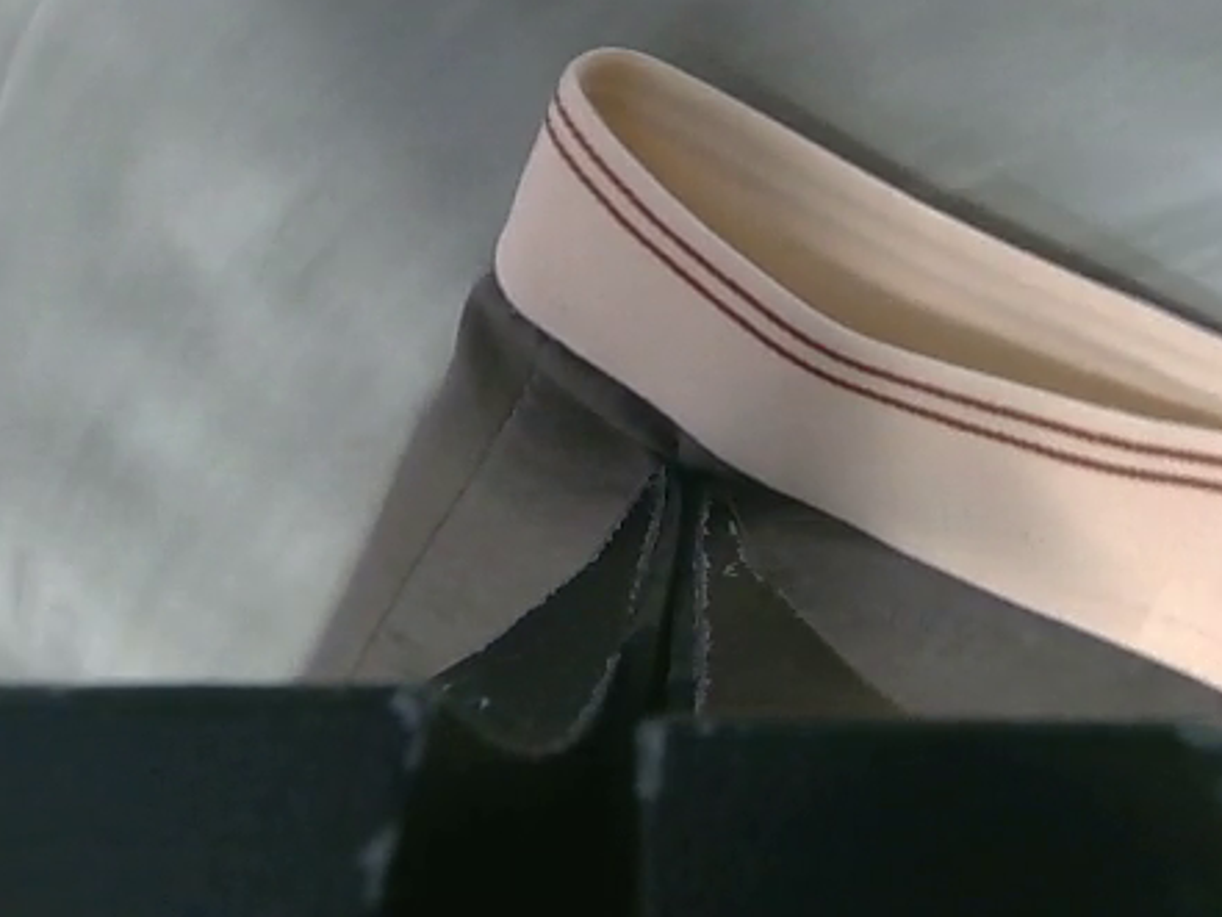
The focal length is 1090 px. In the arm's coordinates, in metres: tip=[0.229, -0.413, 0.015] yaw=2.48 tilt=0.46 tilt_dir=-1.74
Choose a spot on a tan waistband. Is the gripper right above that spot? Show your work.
Tan waistband: at (1015, 433)
Where the gripper would land: (691, 499)
Offset right in the picture ≈ 0.041 m
Offset up in the picture ≈ 0.019 m
Picture right, in the arm's axes = (cos(yaw), sin(yaw)) = (cos(2.48), sin(2.48)) = (-0.789, 0.614)
Picture up, in the arm's axes = (-sin(yaw), cos(yaw)) = (-0.614, -0.789)
Move = offset right × picture right + offset up × picture up = 0.041 × (-0.789, 0.614) + 0.019 × (-0.614, -0.789) = (-0.044, 0.010) m
Goal = tip + move = (0.229, -0.413) + (-0.044, 0.010) = (0.185, -0.403) m
Distance to move = √((-0.044)² + 0.010²) = 0.045 m
Lined up (within 0.02 m)? 0.045 ≥ 0.02, so no
